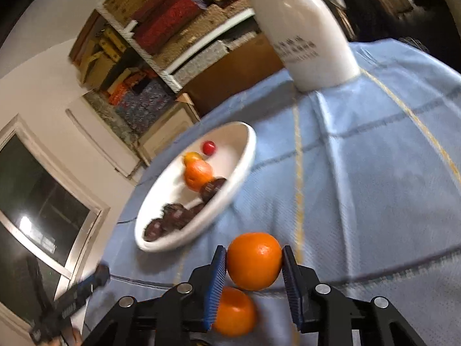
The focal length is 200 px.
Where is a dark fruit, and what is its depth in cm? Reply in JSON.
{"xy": [209, 190], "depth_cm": 24.0}
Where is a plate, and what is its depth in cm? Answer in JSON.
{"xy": [230, 162], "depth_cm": 30.6}
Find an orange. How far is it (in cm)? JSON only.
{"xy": [254, 255], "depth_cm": 10.7}
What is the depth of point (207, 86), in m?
1.06
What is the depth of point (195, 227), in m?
0.20
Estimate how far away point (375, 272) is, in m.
0.11
